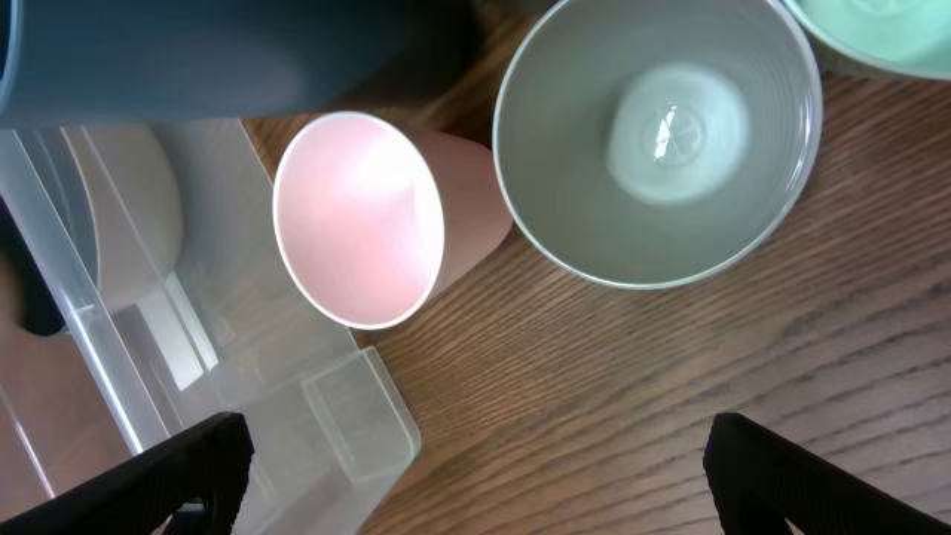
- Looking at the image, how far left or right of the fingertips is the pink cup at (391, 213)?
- 1.4 inches to the left
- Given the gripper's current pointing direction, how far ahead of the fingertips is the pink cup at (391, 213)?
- around 5.3 inches
